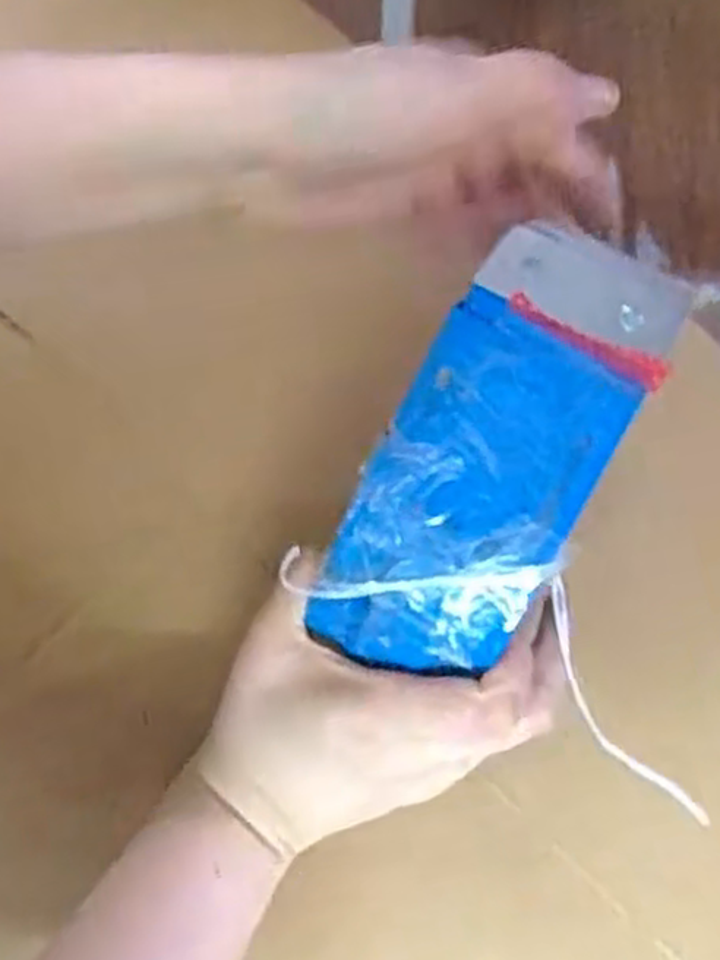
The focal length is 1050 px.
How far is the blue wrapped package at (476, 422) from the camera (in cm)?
33.5
